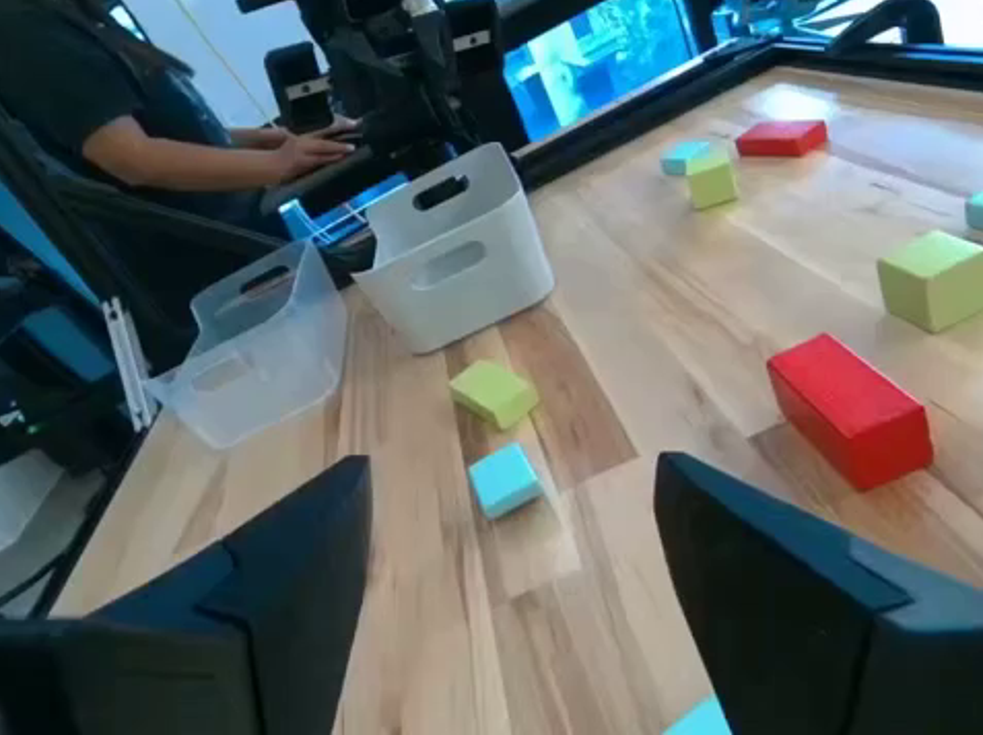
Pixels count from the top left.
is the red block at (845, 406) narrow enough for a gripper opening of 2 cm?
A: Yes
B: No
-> B
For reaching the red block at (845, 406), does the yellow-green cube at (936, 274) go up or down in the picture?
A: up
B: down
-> B
